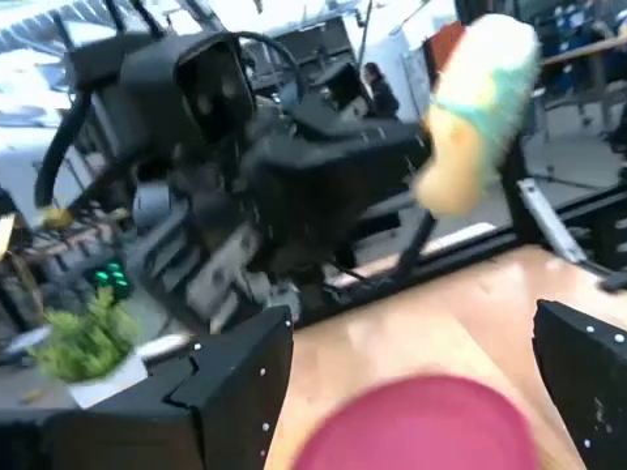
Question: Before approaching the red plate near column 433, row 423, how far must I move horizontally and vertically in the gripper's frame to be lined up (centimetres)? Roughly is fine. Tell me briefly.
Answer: It's 4 centimetres right and 22 centimetres down.

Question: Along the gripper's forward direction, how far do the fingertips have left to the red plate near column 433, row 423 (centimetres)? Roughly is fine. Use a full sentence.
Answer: Depth-wise, along the approach, the red plate near column 433, row 423 lies in front of the fingers by 20 centimetres.

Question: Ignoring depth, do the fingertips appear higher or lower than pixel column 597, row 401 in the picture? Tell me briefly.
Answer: In the picture, the fingertips appear higher than pixel column 597, row 401.

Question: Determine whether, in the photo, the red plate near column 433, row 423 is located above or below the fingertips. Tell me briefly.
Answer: The red plate near column 433, row 423 appears below the fingertips in the photo.

